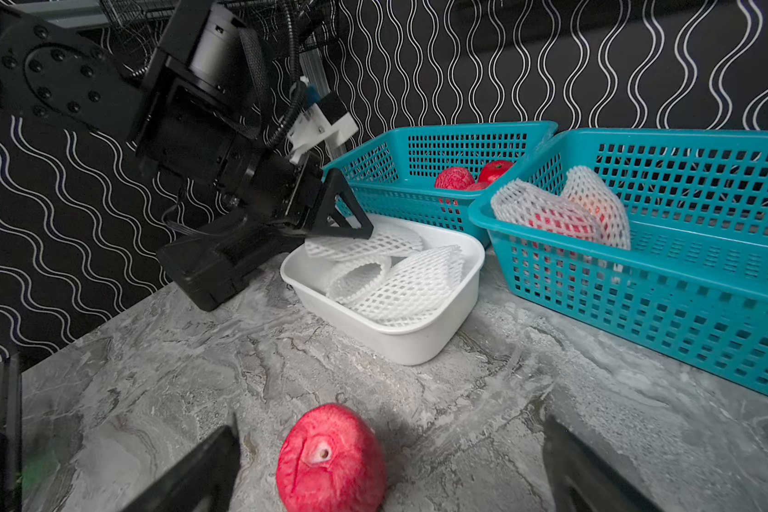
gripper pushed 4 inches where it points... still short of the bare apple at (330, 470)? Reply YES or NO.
NO
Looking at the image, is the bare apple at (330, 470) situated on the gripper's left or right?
Left
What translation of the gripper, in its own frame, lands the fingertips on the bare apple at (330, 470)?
Left by 1.6 inches, down by 4.1 inches, forward by 2.2 inches
